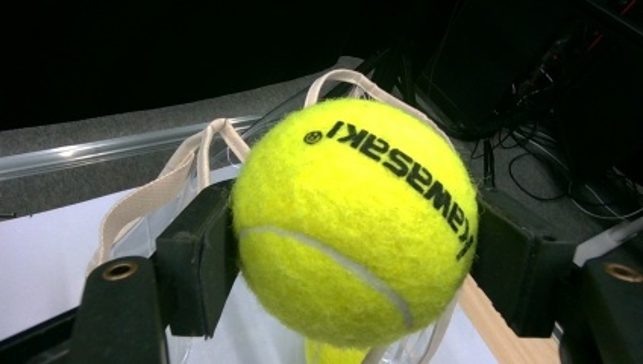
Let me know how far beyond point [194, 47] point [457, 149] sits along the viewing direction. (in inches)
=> 17.4 inches
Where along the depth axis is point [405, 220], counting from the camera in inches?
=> 2.7 inches
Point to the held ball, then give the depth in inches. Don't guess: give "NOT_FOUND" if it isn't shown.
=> [354, 220], 2.7 inches
